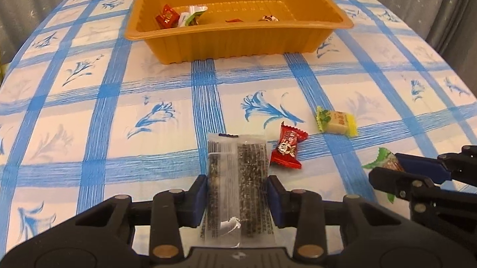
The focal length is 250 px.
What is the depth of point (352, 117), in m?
0.24
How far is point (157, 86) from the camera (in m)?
0.27
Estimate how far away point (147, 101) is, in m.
0.25
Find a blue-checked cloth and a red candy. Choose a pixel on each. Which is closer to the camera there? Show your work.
Blue-checked cloth: pixel (112, 109), depth ≈ 24.4 cm
Red candy: pixel (287, 149), depth ≈ 20.4 cm
Compare the depths: 20.4 < 24.4
Closer: red candy
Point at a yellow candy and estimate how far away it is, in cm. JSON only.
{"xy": [337, 122], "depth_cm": 23.0}
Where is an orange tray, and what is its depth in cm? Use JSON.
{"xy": [238, 43], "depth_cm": 28.2}
